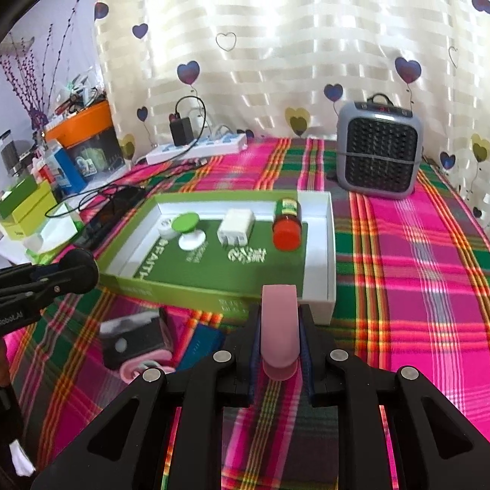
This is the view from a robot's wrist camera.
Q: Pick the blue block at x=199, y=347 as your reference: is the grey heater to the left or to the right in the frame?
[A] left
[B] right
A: [B]
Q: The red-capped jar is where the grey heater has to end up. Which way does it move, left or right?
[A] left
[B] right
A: [A]
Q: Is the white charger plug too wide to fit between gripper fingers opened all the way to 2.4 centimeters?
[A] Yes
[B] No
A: [A]
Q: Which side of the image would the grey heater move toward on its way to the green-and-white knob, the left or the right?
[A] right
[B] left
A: [B]
